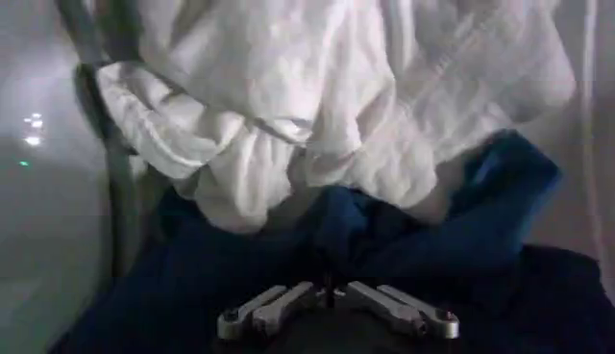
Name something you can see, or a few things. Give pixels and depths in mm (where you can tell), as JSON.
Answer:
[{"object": "white-grey garment", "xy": [327, 96], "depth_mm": 187}, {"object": "dark navy garment", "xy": [405, 249]}]

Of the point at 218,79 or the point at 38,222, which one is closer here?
the point at 218,79

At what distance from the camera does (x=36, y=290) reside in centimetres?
26.3

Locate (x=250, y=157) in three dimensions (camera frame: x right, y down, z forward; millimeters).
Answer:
(-41, -17, 222)

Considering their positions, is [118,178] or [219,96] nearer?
[219,96]

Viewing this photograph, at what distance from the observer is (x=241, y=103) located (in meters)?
0.186

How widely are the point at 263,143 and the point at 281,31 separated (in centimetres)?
7.8

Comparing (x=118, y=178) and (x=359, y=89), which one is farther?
(x=118, y=178)

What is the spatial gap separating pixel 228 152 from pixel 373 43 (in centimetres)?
11.7

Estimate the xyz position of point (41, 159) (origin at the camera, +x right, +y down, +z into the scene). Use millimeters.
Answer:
(-211, -17, 249)

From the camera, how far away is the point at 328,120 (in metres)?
0.191

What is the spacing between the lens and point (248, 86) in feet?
0.578

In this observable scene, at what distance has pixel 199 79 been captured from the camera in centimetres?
19.2

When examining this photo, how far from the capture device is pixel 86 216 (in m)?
0.284

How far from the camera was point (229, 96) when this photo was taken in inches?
7.43

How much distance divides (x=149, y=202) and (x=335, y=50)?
227 millimetres

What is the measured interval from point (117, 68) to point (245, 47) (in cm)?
11.8

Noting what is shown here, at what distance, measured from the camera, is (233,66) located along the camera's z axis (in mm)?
177
